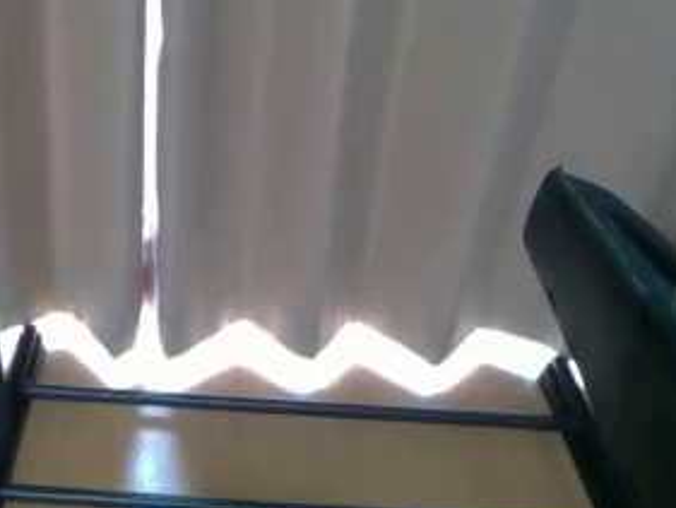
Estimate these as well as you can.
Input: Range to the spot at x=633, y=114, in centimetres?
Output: I'd estimate 101.4 centimeters.
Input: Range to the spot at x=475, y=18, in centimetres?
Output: I'd estimate 91.0 centimeters.
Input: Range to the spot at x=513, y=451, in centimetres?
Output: I'd estimate 109.9 centimeters.
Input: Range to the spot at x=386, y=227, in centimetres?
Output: I'd estimate 107.7 centimeters.
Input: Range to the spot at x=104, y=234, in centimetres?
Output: I'd estimate 99.8 centimeters.
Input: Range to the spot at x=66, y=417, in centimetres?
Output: I'd estimate 100.6 centimeters.
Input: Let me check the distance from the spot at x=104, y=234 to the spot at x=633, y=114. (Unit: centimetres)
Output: My estimate is 66.2 centimeters.
